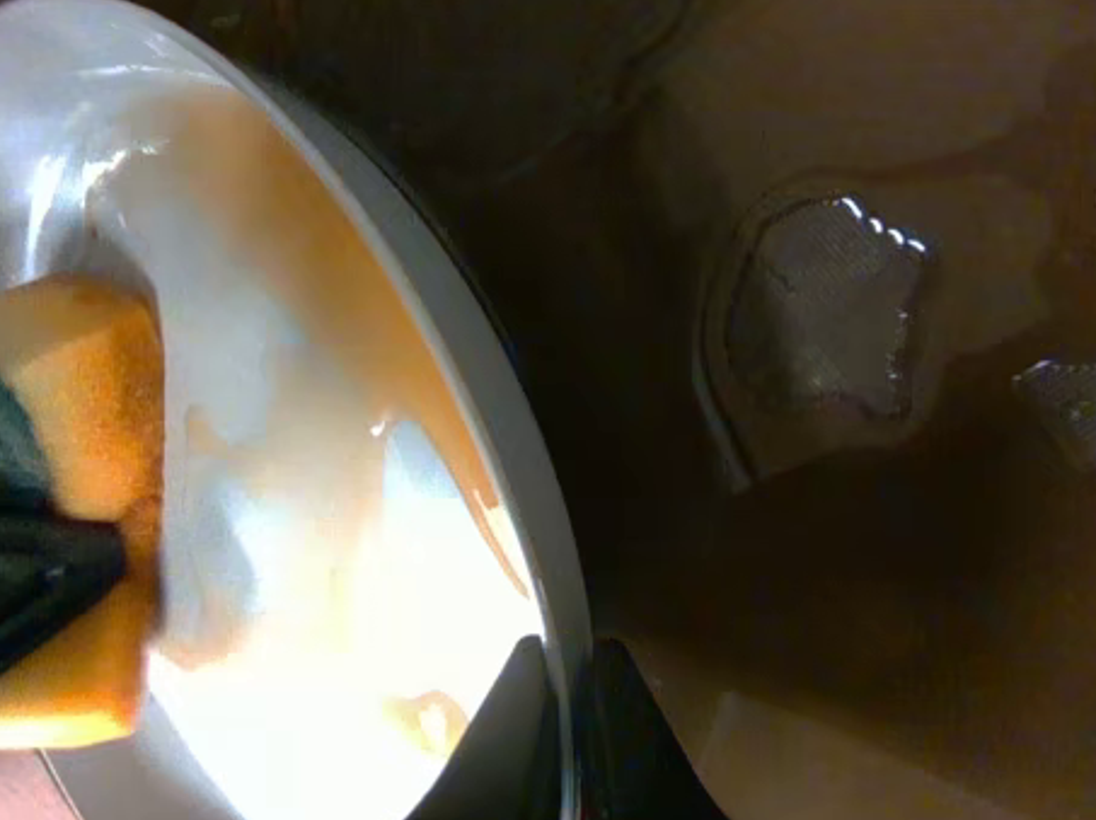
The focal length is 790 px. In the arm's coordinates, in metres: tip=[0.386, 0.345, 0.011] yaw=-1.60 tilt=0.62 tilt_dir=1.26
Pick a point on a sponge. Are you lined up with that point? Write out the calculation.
Sponge: pixel (39, 364)
Going straight down, the gripper lands at: (640, 613)
Error right in the picture ≈ -0.122 m
Error up in the picture ≈ 0.023 m
Picture right, in the arm's axes = (cos(yaw), sin(yaw)) = (cos(-1.60), sin(-1.60)) = (-0.029, -1.000)
Picture up, in the arm's axes = (-sin(yaw), cos(yaw)) = (1.000, -0.029)
Move = error right × picture right + error up × picture up = -0.122 × (-0.029, -1.000) + 0.023 × (1.000, -0.029) = (0.027, 0.121) m
New position = tip + move = (0.386, 0.345) + (0.027, 0.121) = (0.413, 0.466) m
Distance to move = √(0.027² + 0.121²) = 0.124 m
Lined up (within 0.02 m)? 0.124 ≥ 0.02, so no
